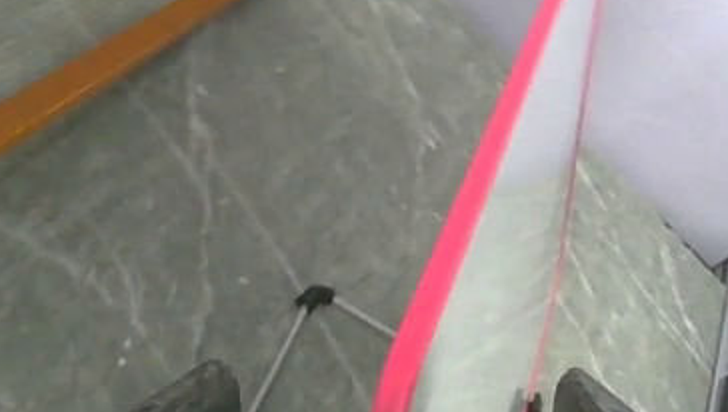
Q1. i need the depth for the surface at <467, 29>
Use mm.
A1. 833 millimeters or so.

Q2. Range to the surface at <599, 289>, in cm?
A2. I'd estimate 70.5 centimeters.

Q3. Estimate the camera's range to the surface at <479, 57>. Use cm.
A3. Around 81.6 centimeters.

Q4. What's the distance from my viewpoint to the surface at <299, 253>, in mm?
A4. Somewhere near 532 millimeters.

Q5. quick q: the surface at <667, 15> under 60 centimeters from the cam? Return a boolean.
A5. False

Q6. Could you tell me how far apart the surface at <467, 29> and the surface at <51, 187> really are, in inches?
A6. Estimated: 19.0 inches.

